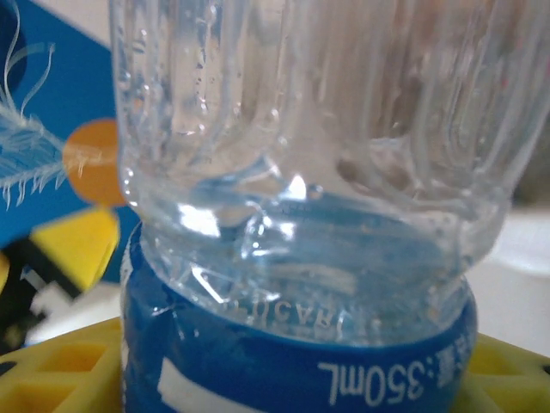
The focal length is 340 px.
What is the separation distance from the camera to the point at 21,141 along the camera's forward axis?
0.524 m

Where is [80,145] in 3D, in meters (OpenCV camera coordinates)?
(-0.335, -0.105, 0.581)

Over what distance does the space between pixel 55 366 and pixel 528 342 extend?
0.431 meters

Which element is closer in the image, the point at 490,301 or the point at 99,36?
the point at 490,301

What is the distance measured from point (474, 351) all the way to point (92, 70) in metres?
0.667

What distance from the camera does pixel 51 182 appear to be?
562 millimetres

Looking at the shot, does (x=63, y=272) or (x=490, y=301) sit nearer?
(x=63, y=272)

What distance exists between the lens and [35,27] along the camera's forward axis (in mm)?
510

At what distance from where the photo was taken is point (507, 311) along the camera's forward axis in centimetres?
36.7

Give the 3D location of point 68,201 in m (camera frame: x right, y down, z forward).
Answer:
(-0.357, -0.008, 0.584)

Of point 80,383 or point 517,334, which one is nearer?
point 80,383

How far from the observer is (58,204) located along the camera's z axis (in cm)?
57.4

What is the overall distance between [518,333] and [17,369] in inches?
17.23

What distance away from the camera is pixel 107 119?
604mm

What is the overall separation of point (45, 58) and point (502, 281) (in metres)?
0.709

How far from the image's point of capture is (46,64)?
528mm

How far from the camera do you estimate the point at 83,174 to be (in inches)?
23.36
